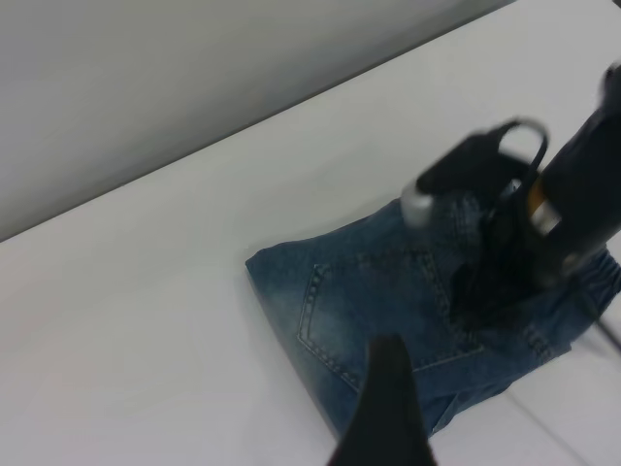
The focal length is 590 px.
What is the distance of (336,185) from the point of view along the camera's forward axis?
0.58 m

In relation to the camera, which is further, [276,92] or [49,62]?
[276,92]

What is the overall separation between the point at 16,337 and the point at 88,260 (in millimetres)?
84

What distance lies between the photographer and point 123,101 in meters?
0.52

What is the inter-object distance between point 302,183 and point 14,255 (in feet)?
0.87

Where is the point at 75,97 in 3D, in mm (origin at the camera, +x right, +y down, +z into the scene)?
(-196, -116, 486)

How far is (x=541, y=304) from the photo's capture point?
0.47 m

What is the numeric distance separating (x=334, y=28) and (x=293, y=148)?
134 millimetres

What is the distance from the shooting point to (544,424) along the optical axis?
1.537 feet

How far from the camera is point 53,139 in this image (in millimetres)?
509

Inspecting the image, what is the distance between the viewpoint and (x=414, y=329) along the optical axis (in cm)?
47.8

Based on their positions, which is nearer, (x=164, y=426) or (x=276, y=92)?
(x=164, y=426)

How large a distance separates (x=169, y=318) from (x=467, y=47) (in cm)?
44.0

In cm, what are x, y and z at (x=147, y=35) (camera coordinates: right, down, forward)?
(-13.5, -16.3, 47.7)

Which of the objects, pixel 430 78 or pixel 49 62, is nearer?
pixel 49 62

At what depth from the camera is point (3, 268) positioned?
0.51 meters

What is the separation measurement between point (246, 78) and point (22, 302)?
0.29m

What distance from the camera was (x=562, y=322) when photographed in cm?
47.5

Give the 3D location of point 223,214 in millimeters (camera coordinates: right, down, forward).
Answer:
(-87, -24, 555)

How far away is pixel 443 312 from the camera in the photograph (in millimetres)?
485

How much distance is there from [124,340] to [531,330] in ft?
1.07
